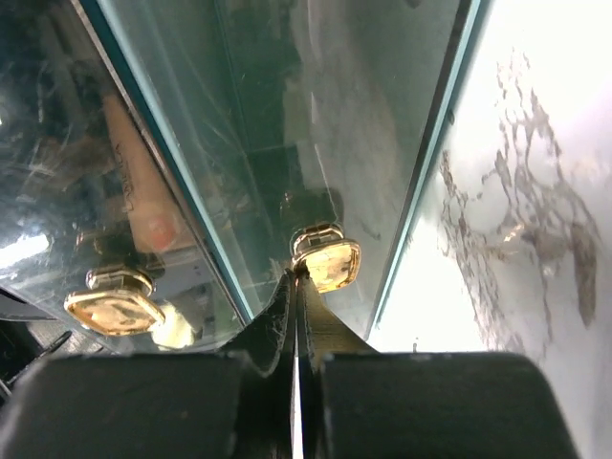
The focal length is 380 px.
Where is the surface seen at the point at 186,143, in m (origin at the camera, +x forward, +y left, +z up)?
(0.101, 0.032, 0.024)

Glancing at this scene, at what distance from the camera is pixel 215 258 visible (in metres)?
0.149

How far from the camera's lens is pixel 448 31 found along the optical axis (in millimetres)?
92

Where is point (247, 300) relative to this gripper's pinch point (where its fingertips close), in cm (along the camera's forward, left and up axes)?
(3.3, 2.6, -1.3)

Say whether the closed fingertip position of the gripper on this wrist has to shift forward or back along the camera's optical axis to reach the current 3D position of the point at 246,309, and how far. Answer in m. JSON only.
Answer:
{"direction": "forward", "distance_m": 0.038}

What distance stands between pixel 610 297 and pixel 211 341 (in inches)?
7.21

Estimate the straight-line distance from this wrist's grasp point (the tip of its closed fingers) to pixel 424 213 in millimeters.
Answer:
57

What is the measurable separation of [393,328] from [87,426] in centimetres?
21.9

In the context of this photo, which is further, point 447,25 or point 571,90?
point 447,25

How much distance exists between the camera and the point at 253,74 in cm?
8.9

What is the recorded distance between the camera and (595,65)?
0.064 meters

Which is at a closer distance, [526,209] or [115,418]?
[115,418]

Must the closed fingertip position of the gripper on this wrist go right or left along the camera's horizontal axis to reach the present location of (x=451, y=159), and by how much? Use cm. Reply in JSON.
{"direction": "right", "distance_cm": 4.9}

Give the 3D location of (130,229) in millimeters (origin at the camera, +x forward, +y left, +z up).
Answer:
(124, 58, 0)

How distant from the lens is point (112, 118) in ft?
0.293

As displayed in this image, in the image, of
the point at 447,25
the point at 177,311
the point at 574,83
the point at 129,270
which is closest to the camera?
the point at 574,83

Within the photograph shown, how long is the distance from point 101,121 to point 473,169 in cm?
10.0

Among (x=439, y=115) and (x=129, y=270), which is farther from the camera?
(x=129, y=270)

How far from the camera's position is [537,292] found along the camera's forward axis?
90mm

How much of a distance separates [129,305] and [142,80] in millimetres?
92

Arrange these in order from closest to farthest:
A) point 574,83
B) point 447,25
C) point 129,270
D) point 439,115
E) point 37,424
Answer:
1. point 37,424
2. point 574,83
3. point 447,25
4. point 439,115
5. point 129,270

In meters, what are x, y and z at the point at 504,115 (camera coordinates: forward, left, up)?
(0.090, -0.049, 0.028)

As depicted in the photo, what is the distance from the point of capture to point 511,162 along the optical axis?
91 mm

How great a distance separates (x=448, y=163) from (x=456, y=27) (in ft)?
0.142

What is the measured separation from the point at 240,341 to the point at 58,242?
0.254 feet

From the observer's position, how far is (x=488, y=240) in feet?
0.353

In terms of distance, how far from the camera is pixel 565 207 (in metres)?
0.076
